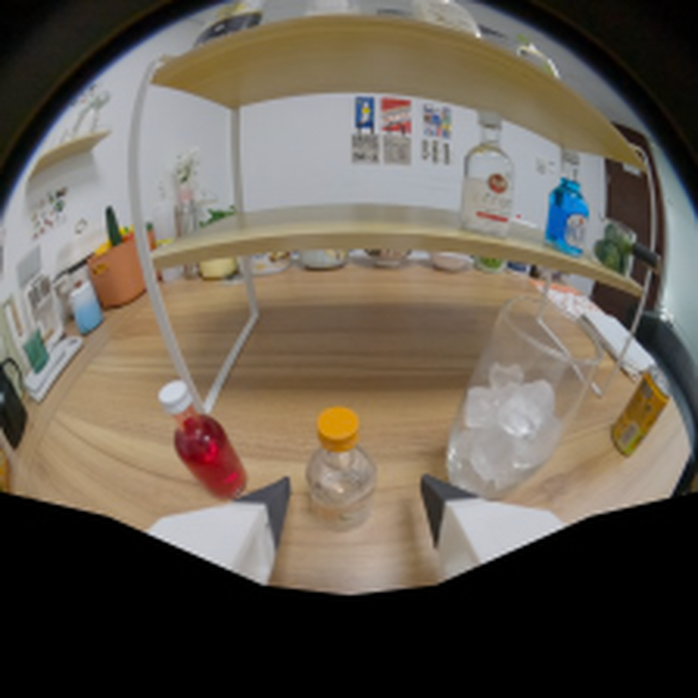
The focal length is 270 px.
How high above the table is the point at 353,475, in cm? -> 6.5
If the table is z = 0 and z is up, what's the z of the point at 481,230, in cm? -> 16.2
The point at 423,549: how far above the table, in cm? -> 0.0
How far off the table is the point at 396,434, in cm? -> 0.0
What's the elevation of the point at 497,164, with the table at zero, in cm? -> 21.2
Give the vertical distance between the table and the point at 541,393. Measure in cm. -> 11.4
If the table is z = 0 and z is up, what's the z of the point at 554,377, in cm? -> 12.4
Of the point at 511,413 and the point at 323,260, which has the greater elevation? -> point at 511,413
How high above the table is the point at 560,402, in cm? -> 11.1
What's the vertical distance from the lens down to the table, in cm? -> 18.6
